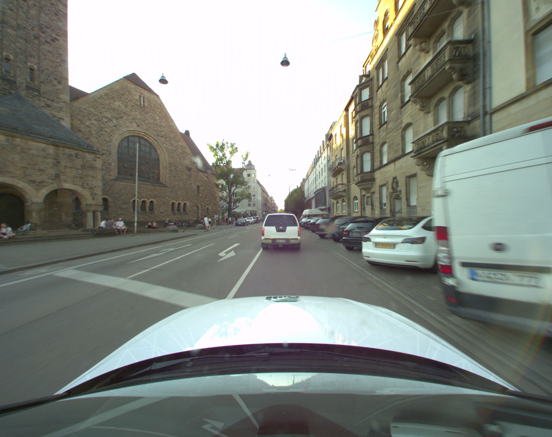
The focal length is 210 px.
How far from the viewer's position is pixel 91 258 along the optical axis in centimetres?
863

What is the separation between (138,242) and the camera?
44.6 ft

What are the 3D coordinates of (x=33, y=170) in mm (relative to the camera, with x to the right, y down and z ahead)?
(-16175, -3036, 13546)

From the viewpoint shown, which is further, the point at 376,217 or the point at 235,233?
the point at 235,233

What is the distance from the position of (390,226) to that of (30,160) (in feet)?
69.3

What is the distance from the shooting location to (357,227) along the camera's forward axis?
859 centimetres

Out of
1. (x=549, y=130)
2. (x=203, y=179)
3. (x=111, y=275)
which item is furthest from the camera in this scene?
(x=203, y=179)

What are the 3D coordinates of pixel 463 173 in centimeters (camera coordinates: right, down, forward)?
(228, -54, 256)

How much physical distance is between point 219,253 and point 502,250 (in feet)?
27.3

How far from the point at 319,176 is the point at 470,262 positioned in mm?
51714

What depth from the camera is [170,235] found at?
58.5 ft

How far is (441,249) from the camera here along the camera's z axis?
2719mm

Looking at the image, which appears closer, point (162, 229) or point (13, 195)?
point (13, 195)

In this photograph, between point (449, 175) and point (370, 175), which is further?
point (370, 175)

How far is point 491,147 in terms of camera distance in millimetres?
2395

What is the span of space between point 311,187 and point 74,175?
59.3 metres

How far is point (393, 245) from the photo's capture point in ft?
16.9

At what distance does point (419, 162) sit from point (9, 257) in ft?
65.6

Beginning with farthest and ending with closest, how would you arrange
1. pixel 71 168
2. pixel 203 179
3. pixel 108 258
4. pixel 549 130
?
pixel 203 179
pixel 71 168
pixel 108 258
pixel 549 130

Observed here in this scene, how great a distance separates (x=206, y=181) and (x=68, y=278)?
3422 cm

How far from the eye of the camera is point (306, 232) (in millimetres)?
20994

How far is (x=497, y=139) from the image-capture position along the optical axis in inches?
92.8

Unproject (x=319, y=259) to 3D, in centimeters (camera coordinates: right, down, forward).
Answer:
(148, 153, 764)
